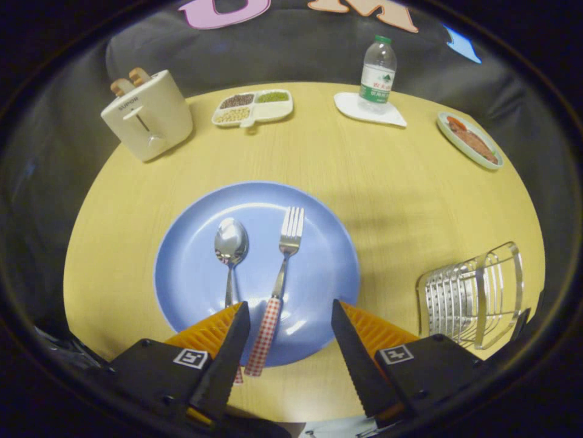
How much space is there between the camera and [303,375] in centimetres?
13.9

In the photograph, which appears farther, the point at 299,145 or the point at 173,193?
the point at 299,145

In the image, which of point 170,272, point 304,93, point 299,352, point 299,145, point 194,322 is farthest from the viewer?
point 304,93

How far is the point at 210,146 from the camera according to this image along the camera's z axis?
31.0 centimetres

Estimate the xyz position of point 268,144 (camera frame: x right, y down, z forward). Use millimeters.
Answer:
(-37, -140, 304)

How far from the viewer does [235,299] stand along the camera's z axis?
179 millimetres

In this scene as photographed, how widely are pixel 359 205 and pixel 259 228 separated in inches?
4.97

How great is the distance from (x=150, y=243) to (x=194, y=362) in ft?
0.71

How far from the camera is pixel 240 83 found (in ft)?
1.66

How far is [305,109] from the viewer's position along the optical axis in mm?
366

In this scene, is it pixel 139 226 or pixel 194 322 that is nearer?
pixel 194 322

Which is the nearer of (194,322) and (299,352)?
(299,352)

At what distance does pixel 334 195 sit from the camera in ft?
0.81

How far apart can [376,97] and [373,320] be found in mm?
432

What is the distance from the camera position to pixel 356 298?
6.08 inches

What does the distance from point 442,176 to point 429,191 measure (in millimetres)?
63

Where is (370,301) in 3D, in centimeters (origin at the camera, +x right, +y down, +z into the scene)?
(8.2, 9.8, 17.9)

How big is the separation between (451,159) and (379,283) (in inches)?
12.71

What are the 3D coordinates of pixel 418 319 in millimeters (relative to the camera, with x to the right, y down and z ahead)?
(143, 127, 163)

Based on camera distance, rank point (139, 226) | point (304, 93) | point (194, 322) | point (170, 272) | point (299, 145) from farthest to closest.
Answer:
1. point (304, 93)
2. point (299, 145)
3. point (139, 226)
4. point (170, 272)
5. point (194, 322)

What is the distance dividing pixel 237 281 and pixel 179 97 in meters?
0.39

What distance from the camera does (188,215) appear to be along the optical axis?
0.679ft

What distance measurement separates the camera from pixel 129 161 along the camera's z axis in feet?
1.02
